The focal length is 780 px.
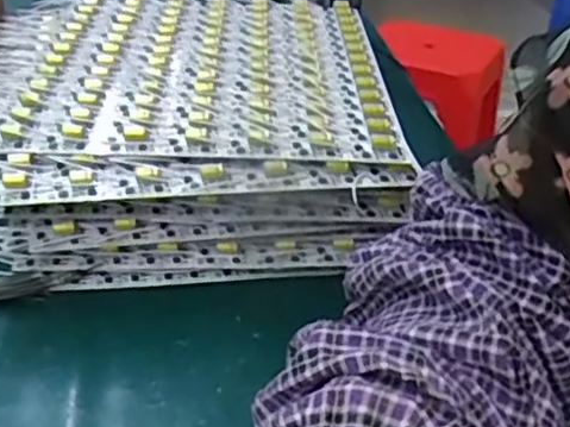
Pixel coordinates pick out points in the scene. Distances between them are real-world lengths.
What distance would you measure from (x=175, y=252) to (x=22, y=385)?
119 millimetres

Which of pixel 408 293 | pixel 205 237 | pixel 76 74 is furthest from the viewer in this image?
pixel 76 74

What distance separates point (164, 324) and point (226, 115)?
129mm

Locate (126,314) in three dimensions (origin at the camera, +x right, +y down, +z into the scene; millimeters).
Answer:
(-89, 57, 431)

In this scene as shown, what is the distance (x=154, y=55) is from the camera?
0.54 m

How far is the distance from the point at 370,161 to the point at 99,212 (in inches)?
6.13

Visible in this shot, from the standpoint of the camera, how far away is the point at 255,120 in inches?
17.75

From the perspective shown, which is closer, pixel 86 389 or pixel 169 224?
pixel 86 389

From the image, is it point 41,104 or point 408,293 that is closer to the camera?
point 408,293

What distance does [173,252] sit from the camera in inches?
17.67

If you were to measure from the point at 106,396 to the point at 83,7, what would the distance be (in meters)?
0.38

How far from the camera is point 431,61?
159.9cm

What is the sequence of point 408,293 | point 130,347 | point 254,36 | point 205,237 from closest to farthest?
1. point 408,293
2. point 130,347
3. point 205,237
4. point 254,36

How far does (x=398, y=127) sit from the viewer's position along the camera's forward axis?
0.47m

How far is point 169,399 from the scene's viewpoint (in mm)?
369

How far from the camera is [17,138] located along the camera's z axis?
1.411ft

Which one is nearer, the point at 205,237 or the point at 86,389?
the point at 86,389

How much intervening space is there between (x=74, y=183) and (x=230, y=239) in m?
0.10

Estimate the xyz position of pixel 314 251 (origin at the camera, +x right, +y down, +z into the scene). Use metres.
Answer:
(0.018, 0.023, 0.466)

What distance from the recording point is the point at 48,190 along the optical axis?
0.40 m

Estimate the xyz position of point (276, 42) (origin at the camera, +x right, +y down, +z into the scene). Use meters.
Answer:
(-0.007, -0.127, 0.584)

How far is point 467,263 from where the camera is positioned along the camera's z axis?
0.35 meters

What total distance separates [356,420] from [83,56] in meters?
0.37
